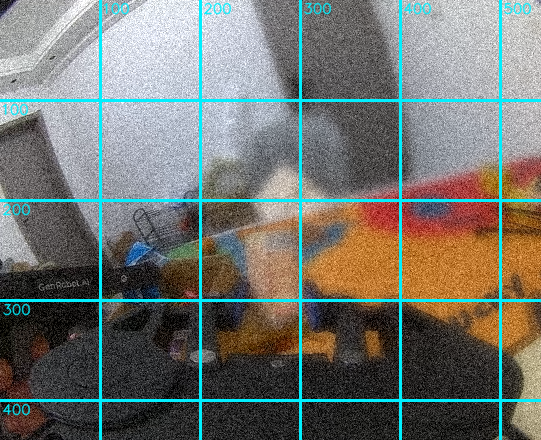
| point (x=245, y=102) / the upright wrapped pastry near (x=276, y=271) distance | 1.88 meters. |
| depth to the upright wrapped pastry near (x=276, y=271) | 0.14 meters. |
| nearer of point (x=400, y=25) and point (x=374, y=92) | Point (x=400, y=25). |
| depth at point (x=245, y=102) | 1.75 meters. |
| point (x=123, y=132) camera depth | 1.87 meters. |
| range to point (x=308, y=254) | 0.45 meters. |
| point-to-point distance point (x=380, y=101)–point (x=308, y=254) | 1.73 meters. |
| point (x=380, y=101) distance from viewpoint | 1.67 meters. |
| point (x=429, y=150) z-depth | 1.42 meters. |
